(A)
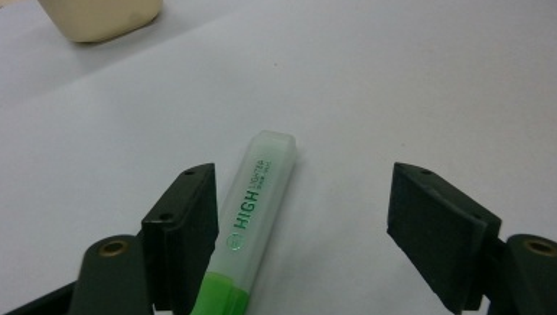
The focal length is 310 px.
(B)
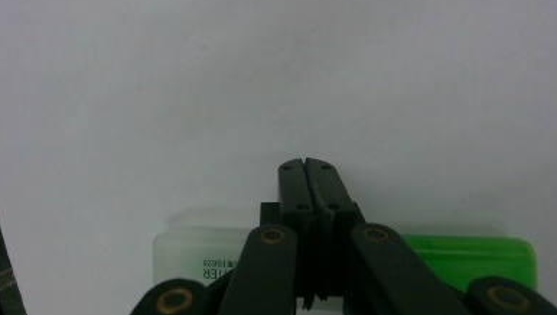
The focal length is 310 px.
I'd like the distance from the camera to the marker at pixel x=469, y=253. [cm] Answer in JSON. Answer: {"value_cm": 8.2}
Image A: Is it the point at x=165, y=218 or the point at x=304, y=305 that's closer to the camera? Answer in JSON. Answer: {"value": "point at x=165, y=218"}
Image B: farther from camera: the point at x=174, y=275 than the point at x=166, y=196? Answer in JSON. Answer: {"value": false}
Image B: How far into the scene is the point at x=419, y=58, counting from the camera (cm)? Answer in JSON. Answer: {"value_cm": 10.8}
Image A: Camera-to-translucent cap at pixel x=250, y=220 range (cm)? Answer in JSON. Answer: {"value_cm": 14.2}
